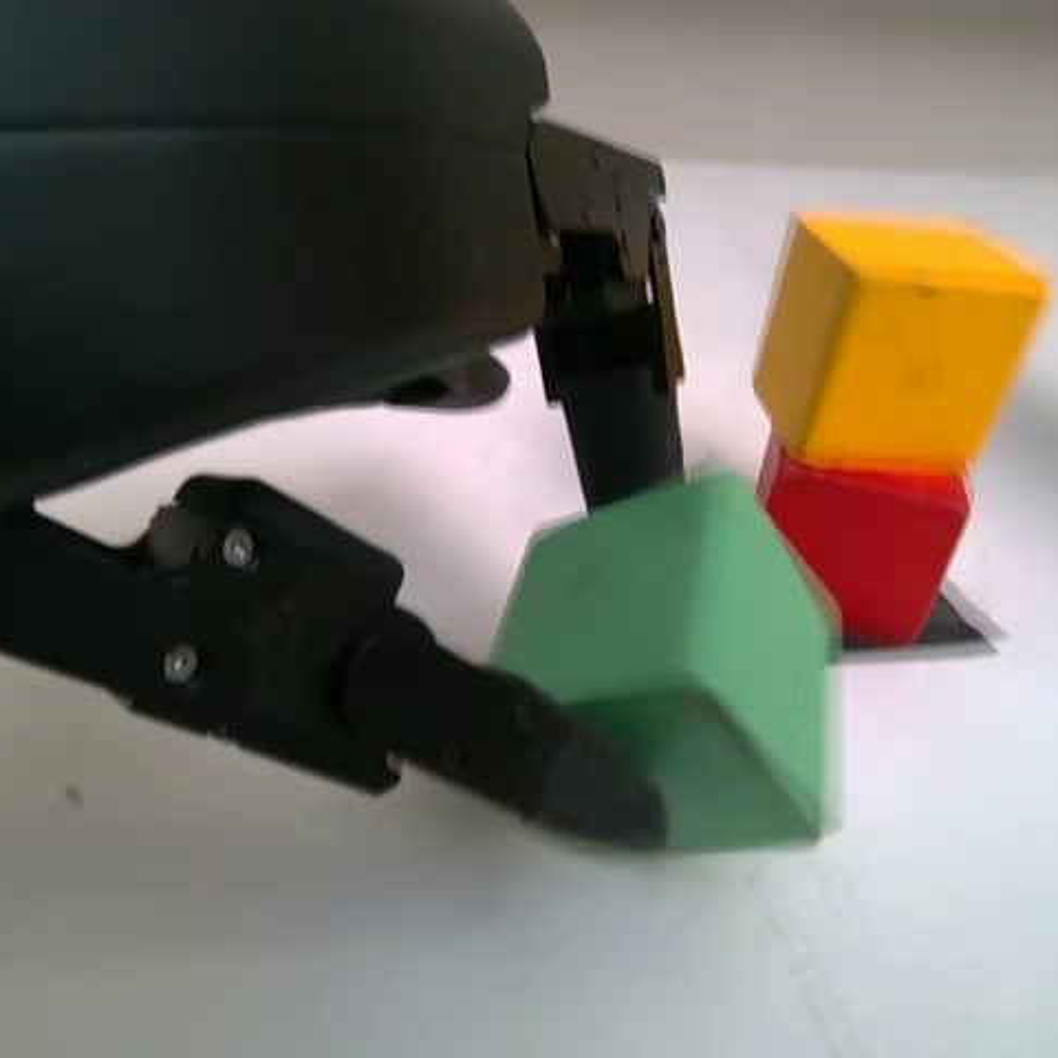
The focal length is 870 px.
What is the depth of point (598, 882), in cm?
17.0
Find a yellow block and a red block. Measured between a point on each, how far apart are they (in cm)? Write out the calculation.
Yellow block: pixel (904, 318), depth ≈ 19.3 cm
Red block: pixel (876, 534), depth ≈ 22.2 cm
Gap in the image plane ≈ 4.9 cm
Depth gap = 22.2 − 19.3 = 2.9 cm
Total distance = √(gap in the image plane² + depth gap²) = √(4.9² + 2.9²) = 5.7 cm
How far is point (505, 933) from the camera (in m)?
0.160
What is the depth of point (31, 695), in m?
0.196
